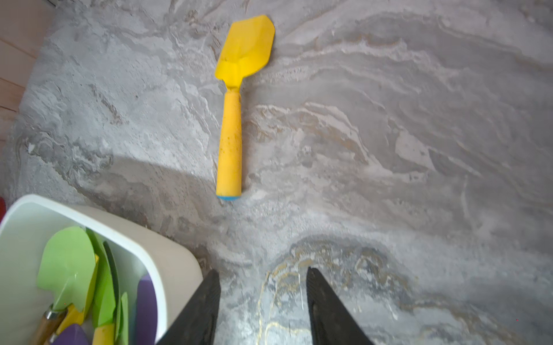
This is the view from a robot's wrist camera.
- Which side of the frame, left or right, holds the wooden handle at (x=52, y=318)?
- left
- To approach the wooden handle at (x=52, y=318) from the side facing the yellow shovel at (x=246, y=48), do I come in from the left or right, in the camera view?
- right
